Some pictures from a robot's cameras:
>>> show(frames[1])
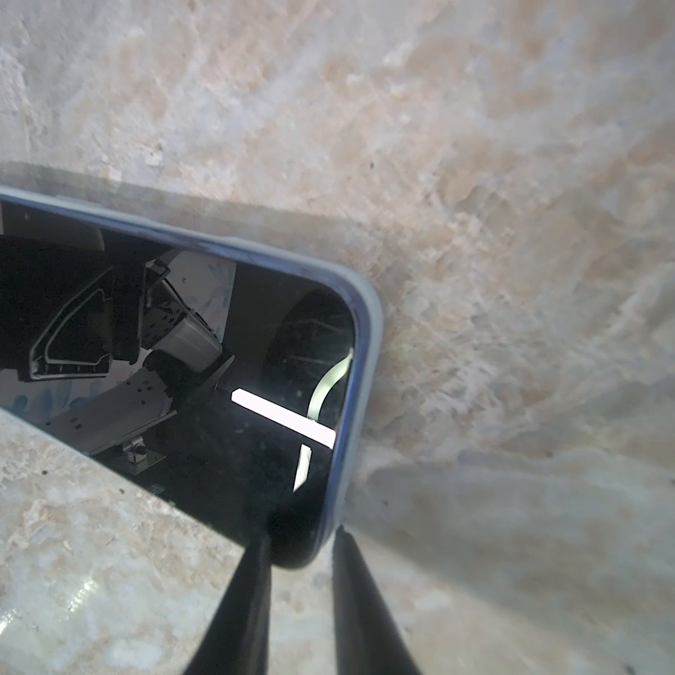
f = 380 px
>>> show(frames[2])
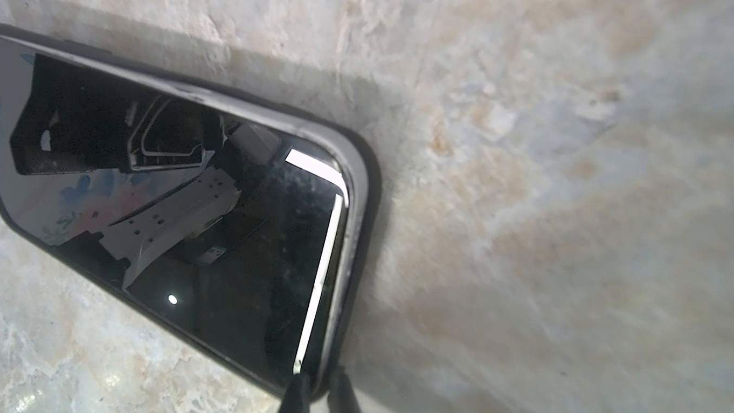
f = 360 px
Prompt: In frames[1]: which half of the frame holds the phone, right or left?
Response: left

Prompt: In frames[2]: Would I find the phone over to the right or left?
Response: left

